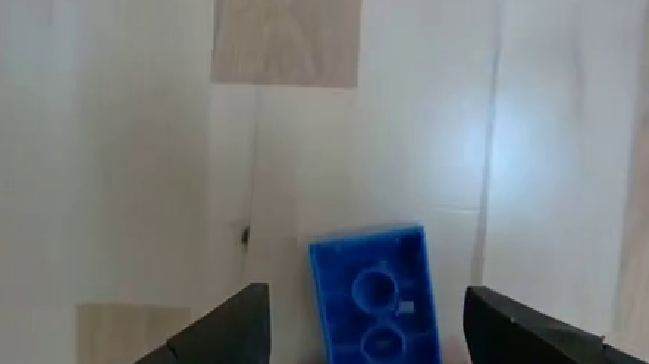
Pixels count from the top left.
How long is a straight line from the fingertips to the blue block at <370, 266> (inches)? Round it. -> 1 in.
